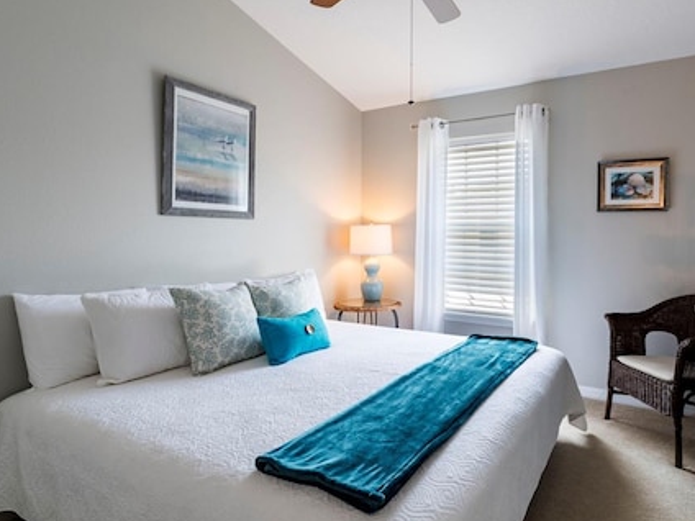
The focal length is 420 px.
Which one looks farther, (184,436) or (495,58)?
(495,58)

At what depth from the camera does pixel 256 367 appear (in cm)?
232

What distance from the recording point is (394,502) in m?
1.13

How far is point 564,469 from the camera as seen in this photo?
2.23m

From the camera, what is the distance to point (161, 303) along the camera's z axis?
2424 mm

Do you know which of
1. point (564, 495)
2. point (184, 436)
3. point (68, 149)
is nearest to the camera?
point (184, 436)

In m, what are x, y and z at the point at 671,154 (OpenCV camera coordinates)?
(2.33, -0.76, 2.68)

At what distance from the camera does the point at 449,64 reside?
3227 mm

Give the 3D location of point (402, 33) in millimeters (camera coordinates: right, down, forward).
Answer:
(420, -1679, 2997)

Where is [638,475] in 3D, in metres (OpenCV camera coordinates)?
(1.56, 1.15, 2.12)

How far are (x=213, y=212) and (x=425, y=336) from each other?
1674 millimetres

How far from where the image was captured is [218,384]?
2.09 meters

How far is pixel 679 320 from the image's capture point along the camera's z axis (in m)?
2.62

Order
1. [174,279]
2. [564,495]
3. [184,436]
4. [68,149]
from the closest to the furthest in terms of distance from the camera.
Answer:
[184,436], [564,495], [68,149], [174,279]

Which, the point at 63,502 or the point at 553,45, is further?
the point at 553,45

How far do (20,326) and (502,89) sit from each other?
3552 millimetres

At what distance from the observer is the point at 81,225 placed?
2.47m

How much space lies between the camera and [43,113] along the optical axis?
7.56ft

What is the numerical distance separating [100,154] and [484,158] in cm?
279

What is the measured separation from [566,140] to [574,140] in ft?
0.21

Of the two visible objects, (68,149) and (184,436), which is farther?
(68,149)

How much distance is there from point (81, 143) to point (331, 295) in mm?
2321

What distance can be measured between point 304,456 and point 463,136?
312cm
